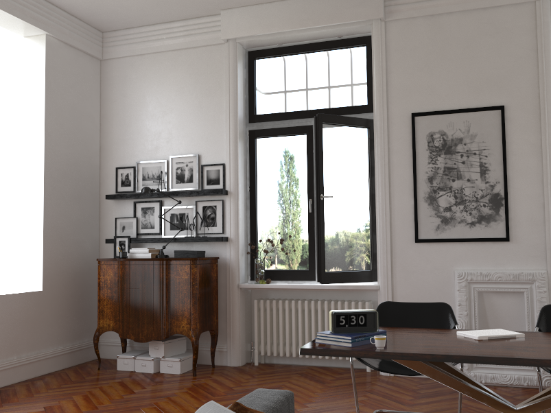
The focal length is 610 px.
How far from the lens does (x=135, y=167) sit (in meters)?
7.25

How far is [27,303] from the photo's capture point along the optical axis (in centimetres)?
615

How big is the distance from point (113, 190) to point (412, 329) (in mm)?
4489

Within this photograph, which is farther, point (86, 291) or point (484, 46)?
point (86, 291)

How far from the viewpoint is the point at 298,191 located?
6.90 meters

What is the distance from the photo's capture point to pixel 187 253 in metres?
6.58

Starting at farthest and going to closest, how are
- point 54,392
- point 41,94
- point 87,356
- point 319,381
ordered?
point 87,356 → point 41,94 → point 319,381 → point 54,392

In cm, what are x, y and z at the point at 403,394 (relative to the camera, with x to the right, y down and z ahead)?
(113, 165, 539)

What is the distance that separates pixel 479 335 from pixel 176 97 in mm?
4704

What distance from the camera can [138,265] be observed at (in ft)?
20.9

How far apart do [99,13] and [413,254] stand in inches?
173

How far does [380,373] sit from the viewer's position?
622 centimetres

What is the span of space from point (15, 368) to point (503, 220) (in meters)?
4.98

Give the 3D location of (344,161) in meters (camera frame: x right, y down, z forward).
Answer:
(0.72, -0.47, 6.42)

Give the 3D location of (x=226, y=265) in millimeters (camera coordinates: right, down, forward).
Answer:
(-556, 666, 6820)

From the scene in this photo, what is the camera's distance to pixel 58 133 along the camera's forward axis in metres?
6.71

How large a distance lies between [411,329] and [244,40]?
163 inches

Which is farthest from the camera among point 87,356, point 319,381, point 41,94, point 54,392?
point 87,356

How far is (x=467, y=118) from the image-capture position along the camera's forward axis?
6083 mm

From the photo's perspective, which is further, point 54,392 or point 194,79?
point 194,79

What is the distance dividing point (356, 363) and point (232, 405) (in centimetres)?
463

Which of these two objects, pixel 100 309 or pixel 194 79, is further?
pixel 194 79

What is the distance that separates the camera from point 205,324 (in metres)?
6.40
